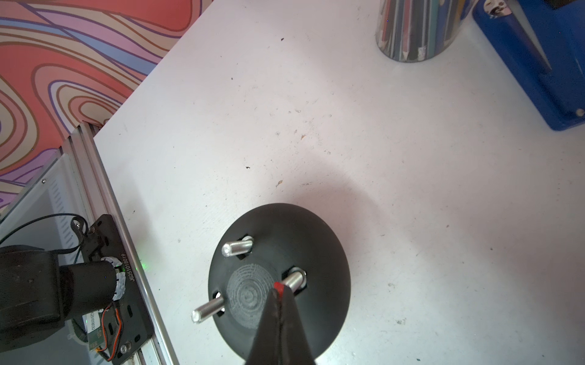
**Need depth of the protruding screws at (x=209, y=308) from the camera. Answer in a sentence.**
That's 125mm.

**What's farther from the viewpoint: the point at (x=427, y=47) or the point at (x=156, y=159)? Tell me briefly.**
The point at (x=156, y=159).

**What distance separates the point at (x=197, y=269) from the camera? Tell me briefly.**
Somewhere near 275mm.

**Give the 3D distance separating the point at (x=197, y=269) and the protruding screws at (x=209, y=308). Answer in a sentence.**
It comes to 170mm.

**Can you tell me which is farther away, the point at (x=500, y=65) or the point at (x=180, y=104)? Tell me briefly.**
The point at (x=180, y=104), by depth.

